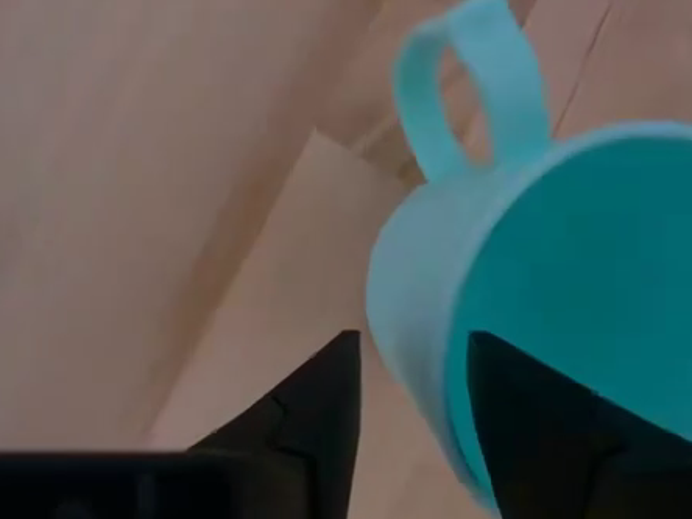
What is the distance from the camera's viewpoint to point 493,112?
0.346ft

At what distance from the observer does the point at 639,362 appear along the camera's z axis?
134mm

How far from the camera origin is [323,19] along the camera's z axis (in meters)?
0.174

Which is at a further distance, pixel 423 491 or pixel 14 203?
pixel 423 491

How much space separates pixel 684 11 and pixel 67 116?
23.5 cm

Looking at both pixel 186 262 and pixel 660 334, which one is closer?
pixel 660 334

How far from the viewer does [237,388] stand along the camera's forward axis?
0.593ft

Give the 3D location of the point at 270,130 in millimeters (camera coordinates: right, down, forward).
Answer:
(-26, -44, 174)

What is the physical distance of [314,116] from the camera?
17.7 centimetres

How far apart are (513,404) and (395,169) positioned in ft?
0.394

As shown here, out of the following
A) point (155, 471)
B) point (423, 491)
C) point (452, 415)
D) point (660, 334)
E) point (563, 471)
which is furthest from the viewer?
point (423, 491)

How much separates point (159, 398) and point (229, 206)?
0.071 meters

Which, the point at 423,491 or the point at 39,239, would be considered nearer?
the point at 39,239

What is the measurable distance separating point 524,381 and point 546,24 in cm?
16.3

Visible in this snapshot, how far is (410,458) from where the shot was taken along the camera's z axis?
0.643ft

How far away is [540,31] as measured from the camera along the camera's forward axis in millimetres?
188

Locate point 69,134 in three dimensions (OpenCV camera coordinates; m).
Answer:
(-0.087, -0.039, 0.164)

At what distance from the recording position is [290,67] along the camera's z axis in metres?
0.174

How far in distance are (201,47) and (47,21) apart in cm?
4.6

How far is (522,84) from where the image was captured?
0.104 m

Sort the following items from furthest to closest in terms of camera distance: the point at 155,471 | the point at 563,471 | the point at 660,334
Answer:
the point at 660,334 > the point at 563,471 > the point at 155,471

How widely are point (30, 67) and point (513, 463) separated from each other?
0.174 m

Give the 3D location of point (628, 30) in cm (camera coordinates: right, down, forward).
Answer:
(11.2, -9.1, 19.5)
